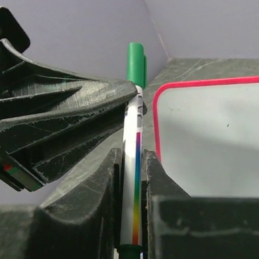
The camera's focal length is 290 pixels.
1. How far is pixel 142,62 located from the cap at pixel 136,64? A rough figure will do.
5 mm.
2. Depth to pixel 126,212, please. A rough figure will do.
121 mm.
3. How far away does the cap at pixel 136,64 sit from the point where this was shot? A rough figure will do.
182 mm.
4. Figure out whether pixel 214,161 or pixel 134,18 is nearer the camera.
Pixel 214,161.
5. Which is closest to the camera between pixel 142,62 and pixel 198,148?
Pixel 142,62.
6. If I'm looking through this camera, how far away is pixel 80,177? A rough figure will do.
712 mm.
